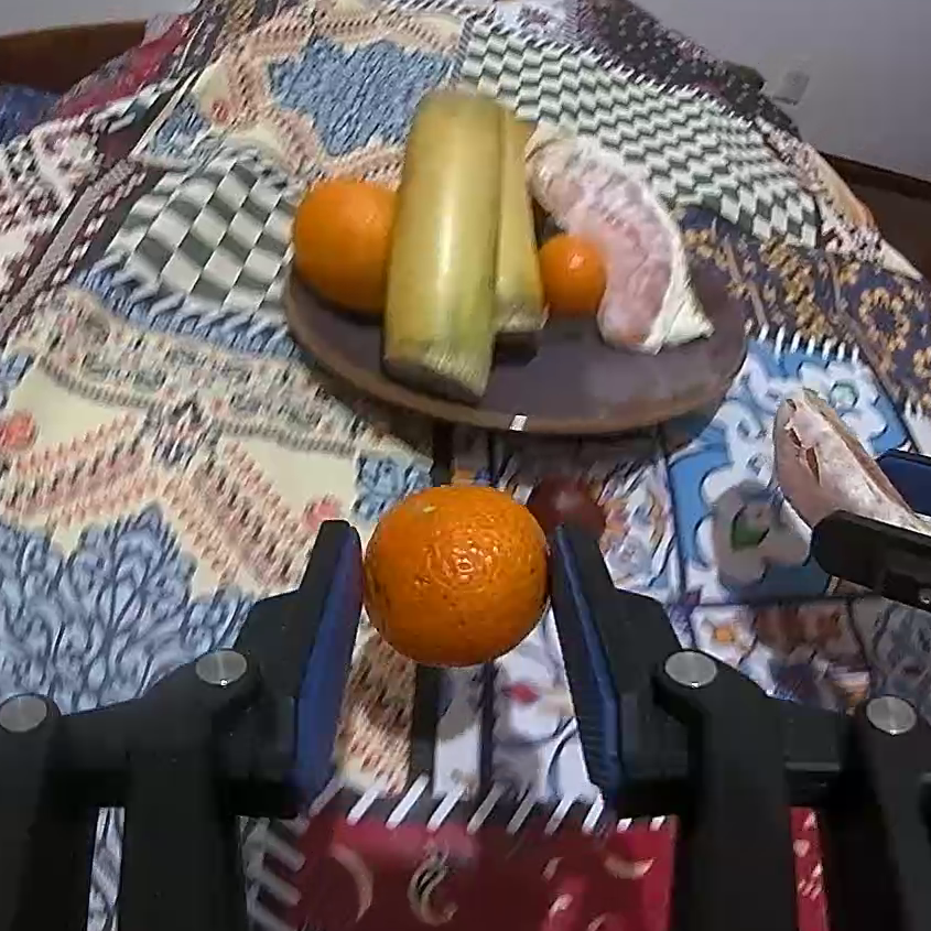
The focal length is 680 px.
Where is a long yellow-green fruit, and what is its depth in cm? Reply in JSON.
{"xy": [448, 197], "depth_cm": 22.5}
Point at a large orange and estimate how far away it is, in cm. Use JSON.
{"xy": [455, 561], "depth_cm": 11.4}
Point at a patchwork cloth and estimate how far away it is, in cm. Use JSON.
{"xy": [45, 436], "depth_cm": 19.0}
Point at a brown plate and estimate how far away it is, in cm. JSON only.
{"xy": [577, 387], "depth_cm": 25.0}
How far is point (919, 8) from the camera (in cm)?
134.6
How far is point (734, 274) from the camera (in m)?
0.343
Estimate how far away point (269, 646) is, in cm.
8.3
